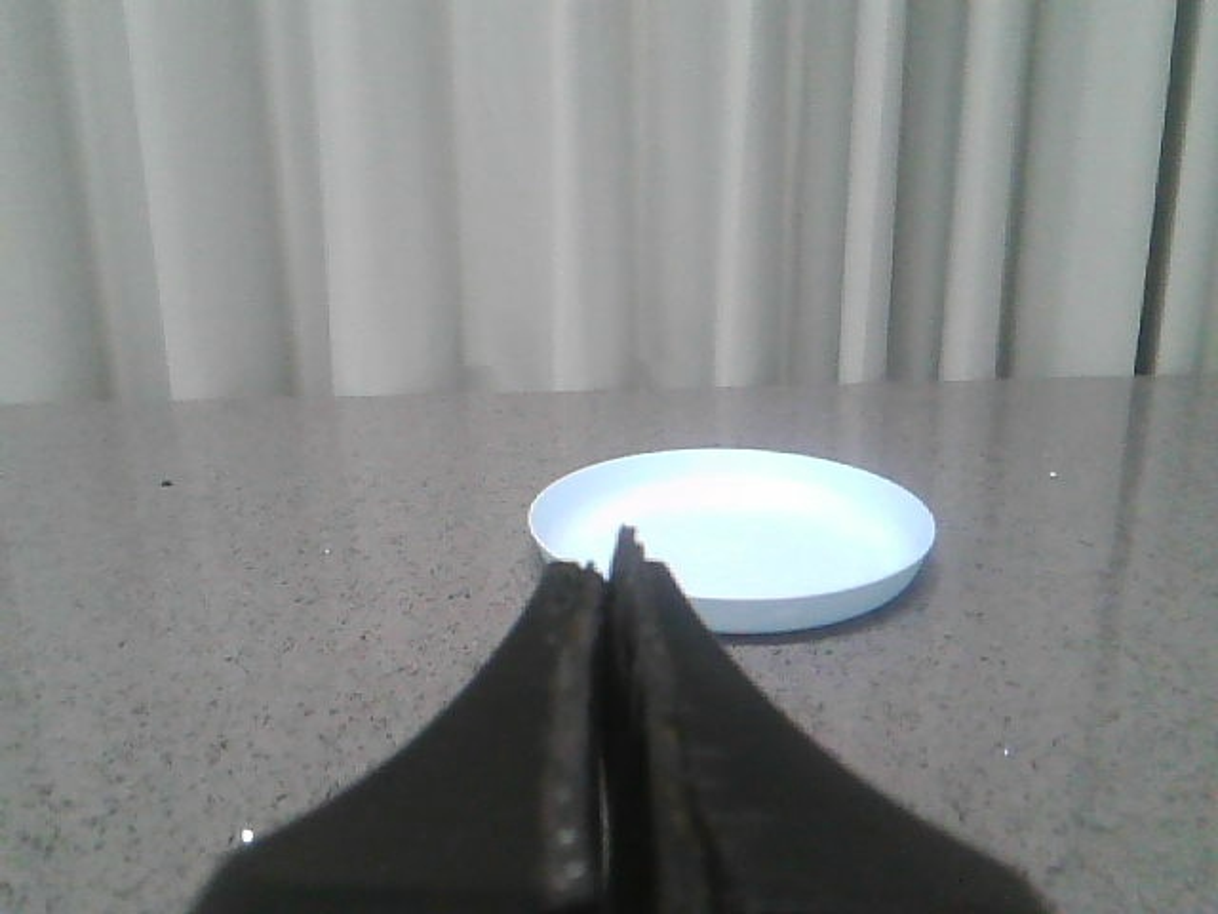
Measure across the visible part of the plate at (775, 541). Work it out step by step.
True span ≈ 17.5 cm
Edge pixels: (537, 540), (931, 540)
Apparent span = 931 - 537 = 394 px
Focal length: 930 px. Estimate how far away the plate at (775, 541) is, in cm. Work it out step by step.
Distance = focal length * true span / apparent span = 930 * 17.5 / 394 = 41.3 cm
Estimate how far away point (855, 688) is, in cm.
32.4
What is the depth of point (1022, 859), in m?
0.244
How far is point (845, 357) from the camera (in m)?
0.774
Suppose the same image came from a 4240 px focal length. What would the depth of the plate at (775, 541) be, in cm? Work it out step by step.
Distance = focal length * true span / apparent span = 4240 * 17.5 / 394 = 188.3 cm
